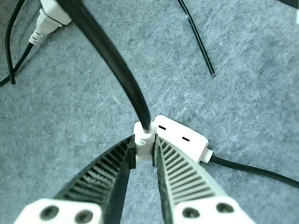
**Question:** Assess if the white plug at <143, 139> is at a larger distance from the camera than pixel <35, 34>.
**Answer:** no

**Question:** Next, the distance between the white plug at <143, 139> and pixel <225, 14>. (in centimeters) Just the number.
**Answer:** 14.2

**Question:** Could you work out the distance between pixel <40, 156> and pixel <35, 34>? (in centimeters) Just the number.
**Answer:** 13.2

